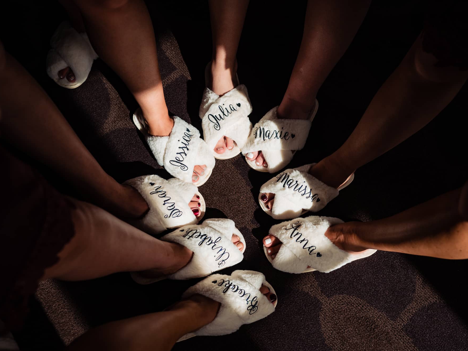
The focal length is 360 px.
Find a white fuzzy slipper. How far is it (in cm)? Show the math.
Location: (204, 249)
Edges: (135, 280), (239, 233)
Size in the image = √((239 − 135)² + (280 − 233)²) = 114 px
True size ≈ 24.0 cm
Distance = focal length × true size / size in the image = 360 × 24.0 / 114 = 75.8 cm
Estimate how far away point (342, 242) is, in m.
0.742
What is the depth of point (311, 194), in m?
0.784
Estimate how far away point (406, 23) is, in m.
0.925
